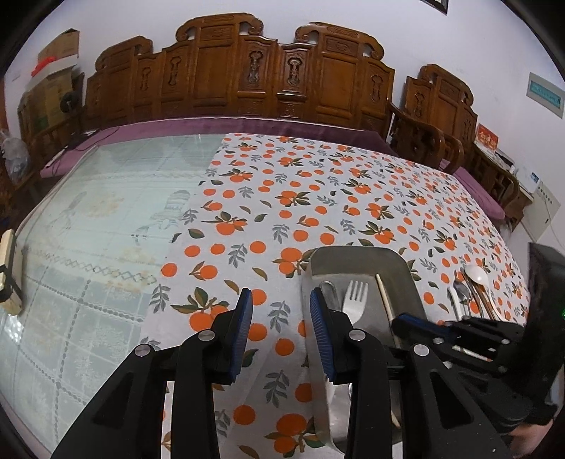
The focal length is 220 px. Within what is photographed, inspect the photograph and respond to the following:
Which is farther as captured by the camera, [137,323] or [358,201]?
[358,201]

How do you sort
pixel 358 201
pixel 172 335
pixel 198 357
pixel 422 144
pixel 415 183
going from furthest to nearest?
pixel 422 144 > pixel 415 183 > pixel 358 201 > pixel 172 335 > pixel 198 357

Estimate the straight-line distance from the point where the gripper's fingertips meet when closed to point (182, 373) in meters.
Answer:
0.08

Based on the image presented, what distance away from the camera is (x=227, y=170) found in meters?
0.42

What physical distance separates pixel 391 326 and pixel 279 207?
252 millimetres

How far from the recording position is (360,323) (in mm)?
225

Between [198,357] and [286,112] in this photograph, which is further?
[286,112]

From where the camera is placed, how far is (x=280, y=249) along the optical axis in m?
0.29

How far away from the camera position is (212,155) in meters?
0.46

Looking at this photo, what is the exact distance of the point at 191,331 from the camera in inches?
7.90

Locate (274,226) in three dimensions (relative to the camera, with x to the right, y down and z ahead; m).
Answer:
(-0.012, -0.020, 0.319)

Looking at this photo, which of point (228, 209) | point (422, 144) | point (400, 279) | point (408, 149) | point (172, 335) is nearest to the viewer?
point (172, 335)

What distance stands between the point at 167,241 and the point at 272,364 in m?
0.22

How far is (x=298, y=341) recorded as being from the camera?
21.0 centimetres

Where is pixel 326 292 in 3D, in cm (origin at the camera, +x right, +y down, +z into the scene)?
(5.2, 6.2, 24.8)

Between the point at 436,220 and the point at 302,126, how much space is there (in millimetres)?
820

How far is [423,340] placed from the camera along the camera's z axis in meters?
0.13

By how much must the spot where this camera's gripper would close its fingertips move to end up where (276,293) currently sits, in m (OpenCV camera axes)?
(-0.007, 0.027, 0.116)

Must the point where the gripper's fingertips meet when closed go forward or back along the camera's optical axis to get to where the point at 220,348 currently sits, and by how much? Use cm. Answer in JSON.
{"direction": "back", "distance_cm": 5.6}

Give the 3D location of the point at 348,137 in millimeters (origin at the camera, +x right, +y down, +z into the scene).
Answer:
(328, -511, 955)

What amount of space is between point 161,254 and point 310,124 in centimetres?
104.6

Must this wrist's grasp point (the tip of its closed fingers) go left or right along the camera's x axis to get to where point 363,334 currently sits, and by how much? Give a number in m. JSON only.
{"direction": "right", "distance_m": 0.033}

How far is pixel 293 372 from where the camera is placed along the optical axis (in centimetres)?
18.6

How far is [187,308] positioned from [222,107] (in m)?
1.18

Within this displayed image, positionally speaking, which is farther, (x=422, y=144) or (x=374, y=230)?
(x=422, y=144)

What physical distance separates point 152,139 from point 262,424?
2.388 feet

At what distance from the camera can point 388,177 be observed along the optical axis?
492mm
